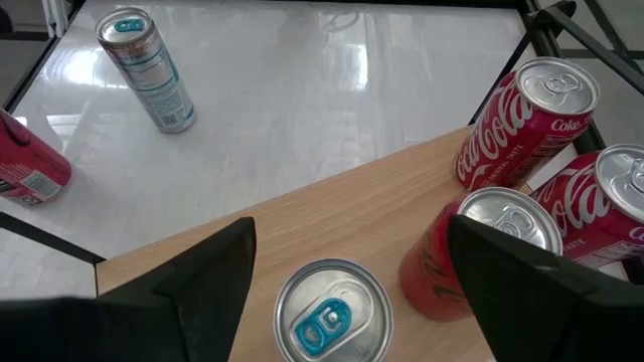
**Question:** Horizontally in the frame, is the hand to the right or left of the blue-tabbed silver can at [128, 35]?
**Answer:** right

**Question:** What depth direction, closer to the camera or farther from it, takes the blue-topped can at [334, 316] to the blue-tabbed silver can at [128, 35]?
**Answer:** farther

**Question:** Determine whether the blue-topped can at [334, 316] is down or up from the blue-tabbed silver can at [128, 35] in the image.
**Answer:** down

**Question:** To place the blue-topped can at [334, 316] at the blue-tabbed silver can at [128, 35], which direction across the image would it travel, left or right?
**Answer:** left

